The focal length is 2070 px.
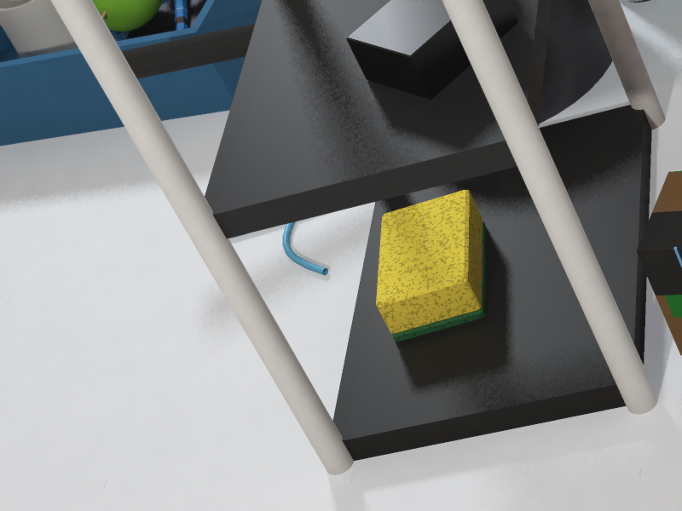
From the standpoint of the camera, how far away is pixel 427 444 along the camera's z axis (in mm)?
1216

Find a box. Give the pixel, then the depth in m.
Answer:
[418,44], 1.110 m

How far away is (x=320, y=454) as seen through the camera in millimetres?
1222

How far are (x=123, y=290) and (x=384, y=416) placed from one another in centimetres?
31.6

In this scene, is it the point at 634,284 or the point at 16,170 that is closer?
the point at 634,284

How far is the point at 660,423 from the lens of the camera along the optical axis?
115.2 centimetres

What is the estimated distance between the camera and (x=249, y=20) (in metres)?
1.63

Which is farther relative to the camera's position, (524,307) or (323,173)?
(524,307)

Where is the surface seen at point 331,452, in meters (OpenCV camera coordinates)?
(-0.006, 0.116, 1.219)

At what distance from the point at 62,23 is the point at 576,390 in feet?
2.29

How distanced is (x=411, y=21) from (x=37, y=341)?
1.523 feet

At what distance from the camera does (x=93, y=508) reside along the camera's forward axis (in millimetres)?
1299

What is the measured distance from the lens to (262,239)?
145.2 cm

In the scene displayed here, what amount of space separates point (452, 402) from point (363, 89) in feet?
0.63

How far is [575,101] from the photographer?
1425 mm

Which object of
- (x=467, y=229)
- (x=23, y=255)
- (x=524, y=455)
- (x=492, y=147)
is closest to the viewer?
(x=492, y=147)

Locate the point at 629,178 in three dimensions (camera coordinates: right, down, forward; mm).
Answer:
(182, -49, 1304)

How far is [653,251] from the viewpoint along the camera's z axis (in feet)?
3.73
